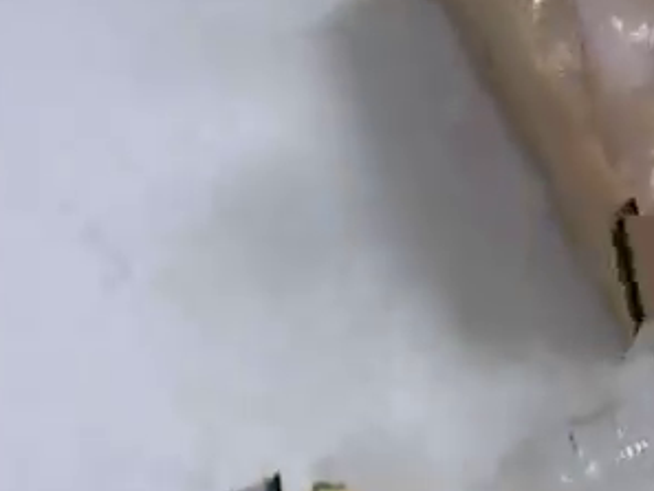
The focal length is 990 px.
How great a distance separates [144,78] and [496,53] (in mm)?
117

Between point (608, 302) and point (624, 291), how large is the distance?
0.02 meters

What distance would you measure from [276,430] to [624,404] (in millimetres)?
73

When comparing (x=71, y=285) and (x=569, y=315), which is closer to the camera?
(x=569, y=315)

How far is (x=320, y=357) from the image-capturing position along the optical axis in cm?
21.9

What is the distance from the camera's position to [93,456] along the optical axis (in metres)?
0.22

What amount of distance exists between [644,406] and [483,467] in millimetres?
33

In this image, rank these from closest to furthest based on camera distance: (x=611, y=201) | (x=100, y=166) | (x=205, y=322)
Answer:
(x=611, y=201)
(x=205, y=322)
(x=100, y=166)

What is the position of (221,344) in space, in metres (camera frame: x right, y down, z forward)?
(-0.025, 0.023, 0.231)

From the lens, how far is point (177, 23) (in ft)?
1.00

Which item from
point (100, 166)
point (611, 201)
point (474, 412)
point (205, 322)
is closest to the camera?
point (611, 201)

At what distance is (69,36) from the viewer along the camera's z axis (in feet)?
1.05

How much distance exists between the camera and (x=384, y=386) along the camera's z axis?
0.21m

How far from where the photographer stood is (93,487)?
0.22 m

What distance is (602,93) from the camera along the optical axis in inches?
9.12

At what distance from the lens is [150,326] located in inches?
9.48

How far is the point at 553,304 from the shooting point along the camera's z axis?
20.7 cm

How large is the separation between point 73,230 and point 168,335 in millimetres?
51

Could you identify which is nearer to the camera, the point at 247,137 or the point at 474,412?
the point at 474,412

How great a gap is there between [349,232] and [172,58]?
93 mm

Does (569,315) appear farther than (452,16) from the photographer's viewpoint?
No

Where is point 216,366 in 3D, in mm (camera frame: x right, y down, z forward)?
(-25, 28, 227)

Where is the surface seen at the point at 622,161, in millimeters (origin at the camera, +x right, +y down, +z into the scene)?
(65, -18, 218)
